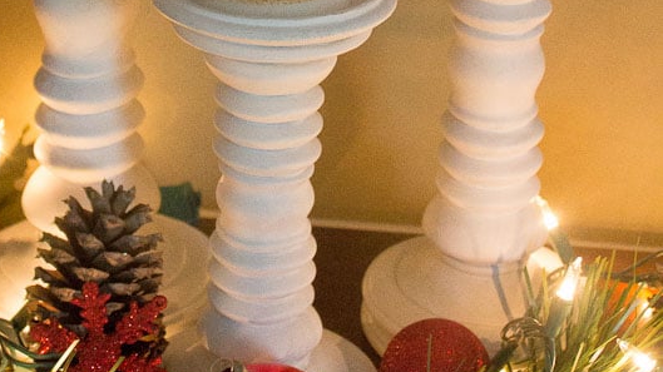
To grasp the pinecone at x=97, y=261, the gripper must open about 2.5in.
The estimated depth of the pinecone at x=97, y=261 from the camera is 34.1in.
